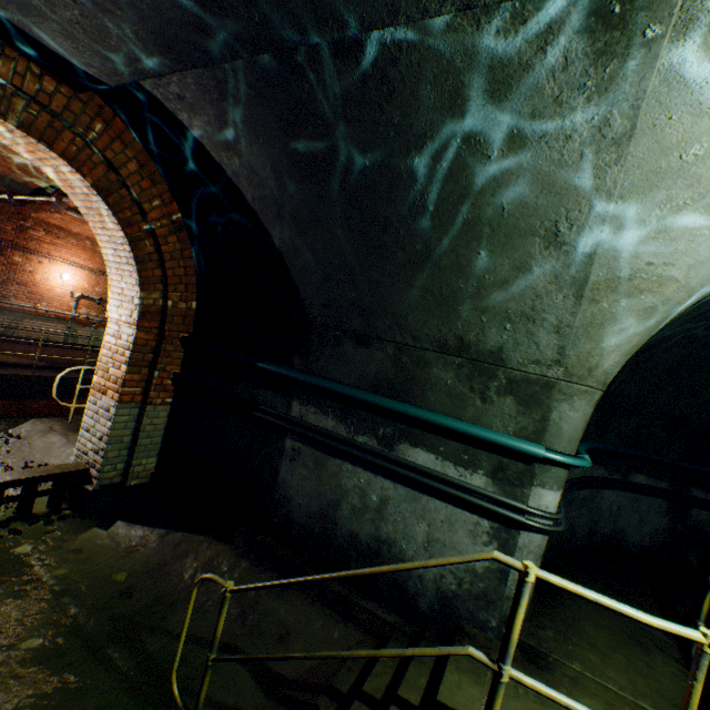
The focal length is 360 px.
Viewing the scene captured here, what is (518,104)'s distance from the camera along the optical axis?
2.09 m

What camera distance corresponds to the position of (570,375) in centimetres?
284

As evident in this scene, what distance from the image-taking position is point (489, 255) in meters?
2.84

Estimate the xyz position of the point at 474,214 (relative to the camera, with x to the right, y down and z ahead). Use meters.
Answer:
(0.91, -1.07, 2.71)

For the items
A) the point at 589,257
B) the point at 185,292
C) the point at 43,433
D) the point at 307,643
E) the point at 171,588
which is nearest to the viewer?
the point at 589,257

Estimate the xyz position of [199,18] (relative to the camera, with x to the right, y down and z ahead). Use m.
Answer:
(-0.94, -2.02, 2.13)

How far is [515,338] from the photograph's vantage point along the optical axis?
9.80 feet

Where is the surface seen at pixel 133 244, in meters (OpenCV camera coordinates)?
(-2.62, -1.31, 4.21)

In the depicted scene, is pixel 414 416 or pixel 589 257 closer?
pixel 589 257

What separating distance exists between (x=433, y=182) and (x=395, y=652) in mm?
3064

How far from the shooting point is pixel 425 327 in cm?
336

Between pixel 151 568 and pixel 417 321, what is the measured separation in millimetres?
3886

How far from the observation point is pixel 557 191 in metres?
2.35

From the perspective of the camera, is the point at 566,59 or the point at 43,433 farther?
the point at 43,433

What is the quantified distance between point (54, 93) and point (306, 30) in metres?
2.75

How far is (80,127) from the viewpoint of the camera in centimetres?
342

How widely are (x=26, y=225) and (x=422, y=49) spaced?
13819mm

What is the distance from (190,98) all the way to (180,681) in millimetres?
4816

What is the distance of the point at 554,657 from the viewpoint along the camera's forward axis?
2957 millimetres

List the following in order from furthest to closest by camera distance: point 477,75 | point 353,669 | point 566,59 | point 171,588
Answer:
point 171,588 → point 353,669 → point 477,75 → point 566,59

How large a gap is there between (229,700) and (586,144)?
183 inches

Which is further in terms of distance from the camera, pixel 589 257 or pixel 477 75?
pixel 589 257

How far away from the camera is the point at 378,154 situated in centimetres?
274
